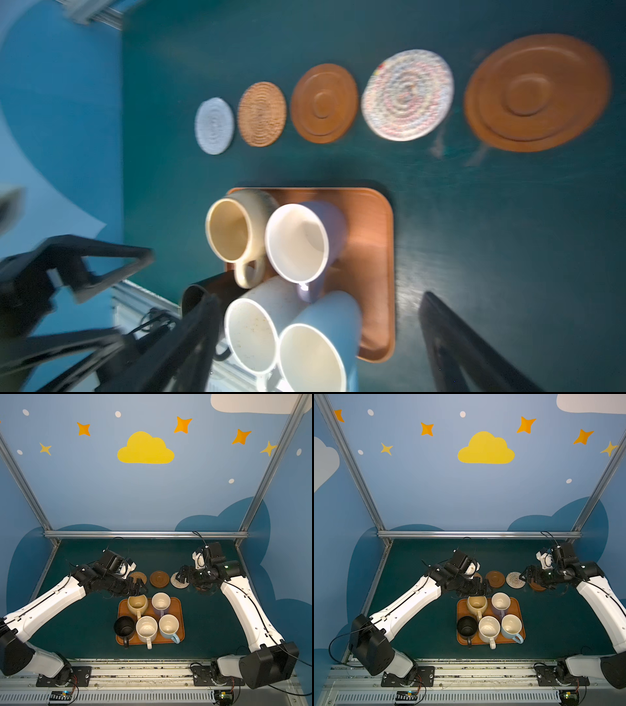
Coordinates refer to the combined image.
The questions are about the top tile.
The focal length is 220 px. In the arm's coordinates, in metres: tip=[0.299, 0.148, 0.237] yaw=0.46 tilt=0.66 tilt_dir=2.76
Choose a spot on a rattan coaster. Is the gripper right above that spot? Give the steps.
Rattan coaster: at (261, 114)
Where the gripper would land: (388, 223)
Gap right in the image: about -0.214 m
Gap up in the image: about 0.163 m
Image right, in the arm's axes = (cos(yaw), sin(yaw)) = (cos(0.46), sin(0.46)) = (0.896, 0.444)
Image up, in the arm's axes = (-sin(yaw), cos(yaw)) = (-0.444, 0.896)
Move = gap right * image right + gap up * image up = -0.214 * (0.896, 0.444) + 0.163 * (-0.444, 0.896) = (-0.264, 0.051) m
New position = tip + move = (0.299, 0.148) + (-0.264, 0.051) = (0.035, 0.199) m
Distance to move = sqrt((-0.264)^2 + 0.051^2) = 0.269 m
Lined up (within 0.02 m)? 0.269 >= 0.02, so no
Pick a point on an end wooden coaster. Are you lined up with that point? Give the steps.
End wooden coaster: at (536, 92)
Where the gripper would land: (388, 223)
Gap right in the image: about 0.146 m
Gap up in the image: about 0.134 m
Image right, in the arm's axes = (cos(yaw), sin(yaw)) = (cos(0.46), sin(0.46)) = (0.896, 0.444)
Image up, in the arm's axes = (-sin(yaw), cos(yaw)) = (-0.444, 0.896)
Move = gap right * image right + gap up * image up = 0.146 * (0.896, 0.444) + 0.134 * (-0.444, 0.896) = (0.071, 0.185) m
New position = tip + move = (0.299, 0.148) + (0.071, 0.185) = (0.370, 0.333) m
Distance to move = sqrt(0.071^2 + 0.185^2) = 0.198 m
Lined up (within 0.02 m)? 0.198 >= 0.02, so no
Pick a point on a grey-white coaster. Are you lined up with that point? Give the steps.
Grey-white coaster: at (213, 125)
Where the gripper would land: (388, 223)
Gap right in the image: about -0.337 m
Gap up in the image: about 0.158 m
Image right, in the arm's axes = (cos(yaw), sin(yaw)) = (cos(0.46), sin(0.46)) = (0.896, 0.444)
Image up, in the arm's axes = (-sin(yaw), cos(yaw)) = (-0.444, 0.896)
Move = gap right * image right + gap up * image up = -0.337 * (0.896, 0.444) + 0.158 * (-0.444, 0.896) = (-0.372, -0.008) m
New position = tip + move = (0.299, 0.148) + (-0.372, -0.008) = (-0.073, 0.140) m
Distance to move = sqrt((-0.372)^2 + (-0.008)^2) = 0.372 m
Lined up (within 0.02 m)? 0.372 >= 0.02, so no
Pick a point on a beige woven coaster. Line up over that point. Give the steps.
Beige woven coaster: at (407, 94)
Where the gripper would land: (388, 223)
Gap right in the image: about 0.022 m
Gap up in the image: about 0.153 m
Image right, in the arm's axes = (cos(yaw), sin(yaw)) = (cos(0.46), sin(0.46)) = (0.896, 0.444)
Image up, in the arm's axes = (-sin(yaw), cos(yaw)) = (-0.444, 0.896)
Move = gap right * image right + gap up * image up = 0.022 * (0.896, 0.444) + 0.153 * (-0.444, 0.896) = (-0.048, 0.147) m
New position = tip + move = (0.299, 0.148) + (-0.048, 0.147) = (0.251, 0.295) m
Distance to move = sqrt((-0.048)^2 + 0.147^2) = 0.155 m
Lined up to begin with (within 0.02 m)? 0.155 >= 0.02, so no
